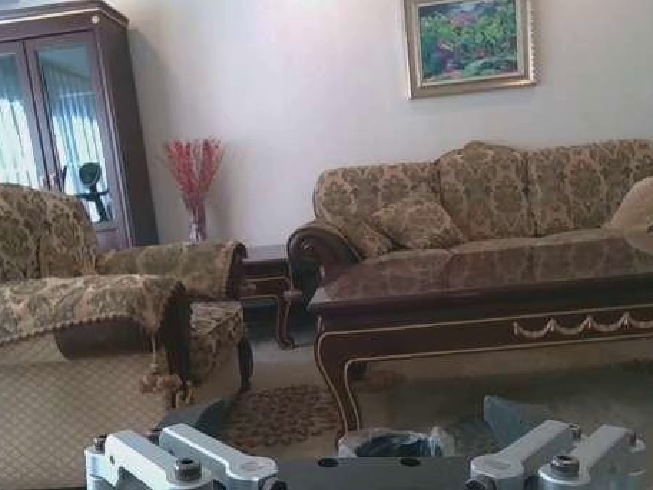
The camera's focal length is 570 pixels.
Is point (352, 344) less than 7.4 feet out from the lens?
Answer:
yes
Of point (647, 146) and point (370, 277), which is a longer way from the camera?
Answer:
point (647, 146)
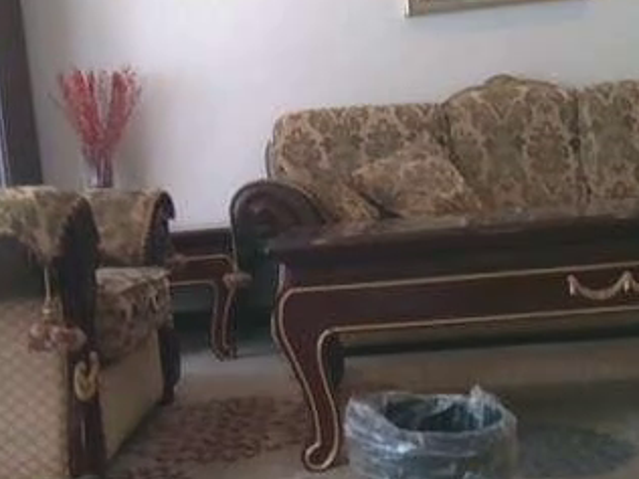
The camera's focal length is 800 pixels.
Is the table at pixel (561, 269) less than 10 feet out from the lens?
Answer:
yes
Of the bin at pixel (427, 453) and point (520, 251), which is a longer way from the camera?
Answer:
point (520, 251)
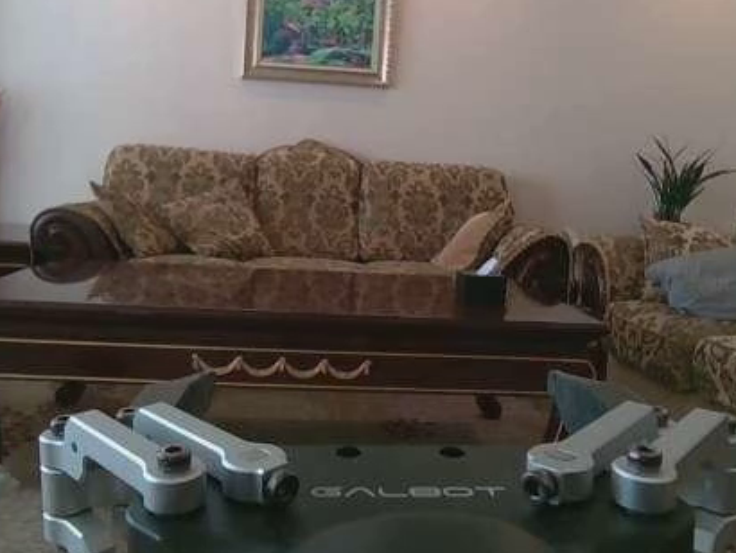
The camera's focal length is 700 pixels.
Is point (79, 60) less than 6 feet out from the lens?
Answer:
no
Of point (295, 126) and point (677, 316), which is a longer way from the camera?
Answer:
point (295, 126)
